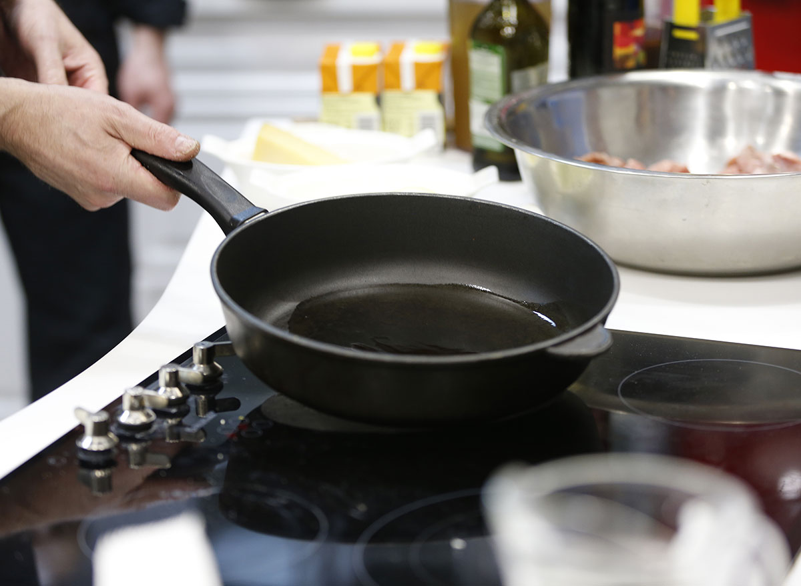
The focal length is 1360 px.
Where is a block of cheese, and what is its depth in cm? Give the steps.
Pixel: (290, 149)
Edges: (255, 141), (346, 162)
Apparent span = sqrt((346 - 255)^2 + (162 - 141)^2) = 93 px
True span ≈ 9.2 cm
Depth = focal length * true span / apparent span = 1360 * 9.2 / 93 = 134.5 cm
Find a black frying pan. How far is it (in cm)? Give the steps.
Pixel: (405, 299)
Edges: (213, 267), (609, 339)
Apparent span = sqrt((609 - 213)^2 + (339 - 267)^2) = 402 px
True span ≈ 31.3 cm
Depth = focal length * true span / apparent span = 1360 * 31.3 / 402 = 105.9 cm
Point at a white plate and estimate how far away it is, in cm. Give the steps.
Pixel: (363, 183)
Edges: (252, 187), (497, 175)
Apparent span = sqrt((497 - 252)^2 + (187 - 175)^2) = 245 px
True span ≈ 23.1 cm
Depth = focal length * true span / apparent span = 1360 * 23.1 / 245 = 128.2 cm
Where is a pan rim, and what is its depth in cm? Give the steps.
Pixel: (412, 358)
Edges: (217, 294), (614, 303)
Apparent span = sqrt((614 - 217)^2 + (303 - 294)^2) = 397 px
True span ≈ 26.1 cm
Depth = focal length * true span / apparent span = 1360 * 26.1 / 397 = 89.4 cm
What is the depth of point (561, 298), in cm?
105.8
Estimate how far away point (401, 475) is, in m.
0.912
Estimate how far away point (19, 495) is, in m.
0.900
